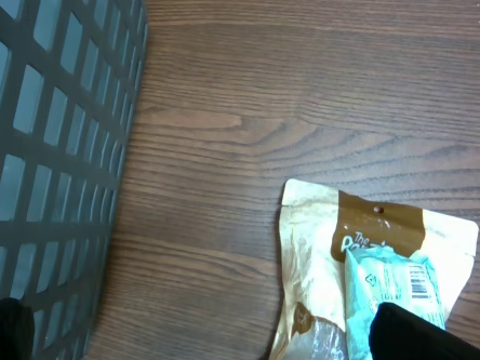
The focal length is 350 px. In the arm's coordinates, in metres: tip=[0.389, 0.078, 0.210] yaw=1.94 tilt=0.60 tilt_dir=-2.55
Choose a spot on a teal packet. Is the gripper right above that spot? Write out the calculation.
Teal packet: at (389, 277)
Spot straight below the gripper: (228, 265)
Gap right in the image ≈ 0.116 m
Gap up in the image ≈ -0.003 m
Image right, in the arm's axes = (cos(yaw), sin(yaw)) = (cos(1.94), sin(1.94)) = (-0.361, 0.933)
Image up, in the arm's axes = (-sin(yaw), cos(yaw)) = (-0.933, -0.361)
Move = gap right × image right + gap up × image up = 0.116 × (-0.361, 0.933) + (-0.003) × (-0.933, -0.361) = (-0.039, 0.109) m
Target = tip + move = (0.389, 0.078) + (-0.039, 0.109) = (0.350, 0.187) m
Distance to move = √((-0.039)² + 0.109²) = 0.116 m
Lined up (within 0.02 m)? 0.116 ≥ 0.02, so no
